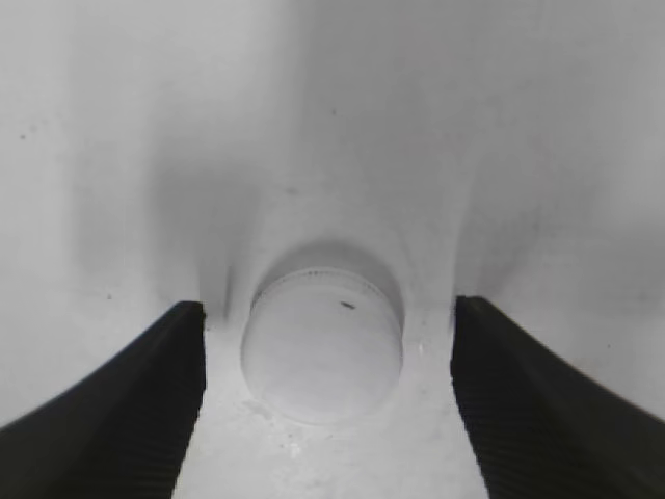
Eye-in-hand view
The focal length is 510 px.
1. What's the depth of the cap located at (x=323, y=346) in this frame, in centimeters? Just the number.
12.4
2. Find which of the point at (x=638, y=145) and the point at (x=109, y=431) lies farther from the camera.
point at (x=638, y=145)
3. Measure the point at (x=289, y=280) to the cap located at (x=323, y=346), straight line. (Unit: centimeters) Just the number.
1.9
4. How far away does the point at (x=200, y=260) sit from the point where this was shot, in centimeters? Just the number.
11.8
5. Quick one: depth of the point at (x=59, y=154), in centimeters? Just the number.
11.2
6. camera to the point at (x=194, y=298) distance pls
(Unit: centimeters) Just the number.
12.2
